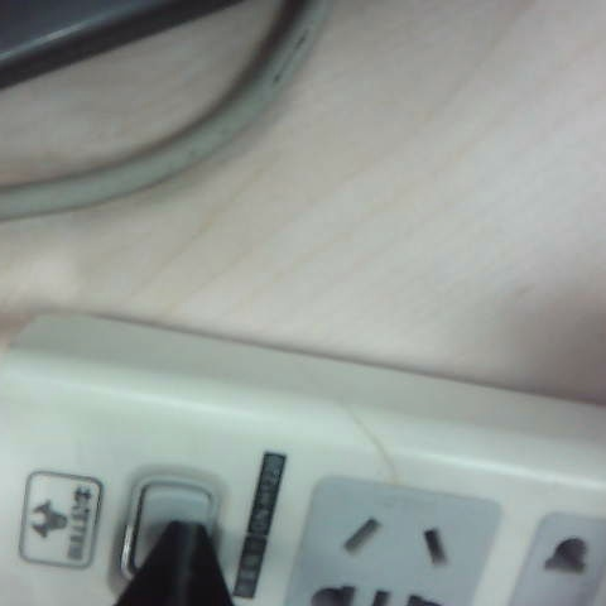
Q: Is the button at pixel x=166, y=518 higher or lower than the gripper's aim point in the wrist camera, and by what distance?
A: up 0.004 m
Q: Could you work out how far sideways the hand needs to shift to line up with the button at pixel x=166, y=518?
A: left 0.003 m
